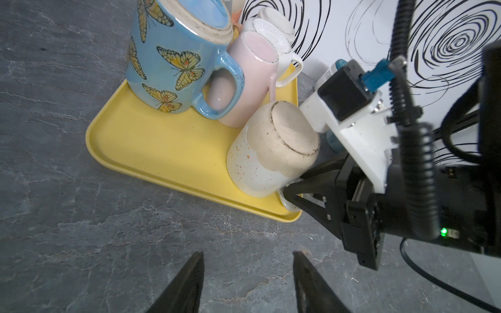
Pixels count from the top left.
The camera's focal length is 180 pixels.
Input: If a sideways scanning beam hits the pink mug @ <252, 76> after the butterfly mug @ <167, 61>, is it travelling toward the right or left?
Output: Right
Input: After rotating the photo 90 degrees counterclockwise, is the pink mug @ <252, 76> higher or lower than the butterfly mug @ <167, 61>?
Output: Higher
